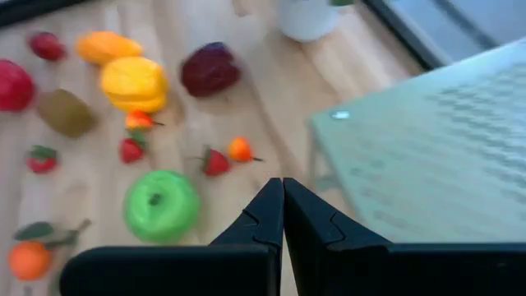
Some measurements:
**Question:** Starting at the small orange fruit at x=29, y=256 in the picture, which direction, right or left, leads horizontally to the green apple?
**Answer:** right

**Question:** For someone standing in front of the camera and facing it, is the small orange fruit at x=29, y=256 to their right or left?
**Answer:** right

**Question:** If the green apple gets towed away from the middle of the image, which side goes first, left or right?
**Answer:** left

